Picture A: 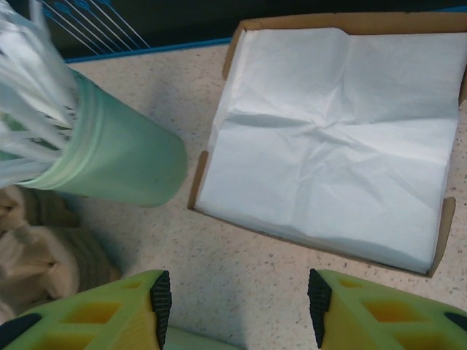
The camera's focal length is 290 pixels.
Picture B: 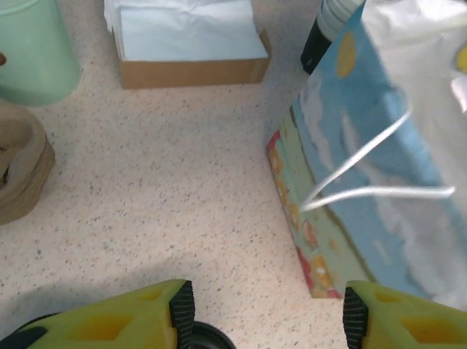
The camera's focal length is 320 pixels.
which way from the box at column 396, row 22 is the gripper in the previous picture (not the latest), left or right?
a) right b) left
b
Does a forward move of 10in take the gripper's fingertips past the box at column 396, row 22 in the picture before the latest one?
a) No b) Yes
b
